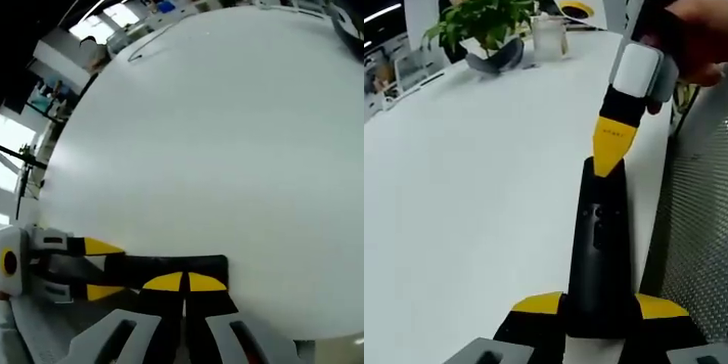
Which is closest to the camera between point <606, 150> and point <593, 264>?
Point <593, 264>
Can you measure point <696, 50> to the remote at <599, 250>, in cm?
15.5 cm
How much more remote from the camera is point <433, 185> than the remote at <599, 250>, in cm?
11.6 cm
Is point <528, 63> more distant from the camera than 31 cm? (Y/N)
Y
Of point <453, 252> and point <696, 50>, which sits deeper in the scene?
Point <453, 252>
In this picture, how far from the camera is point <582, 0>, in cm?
11.9 cm
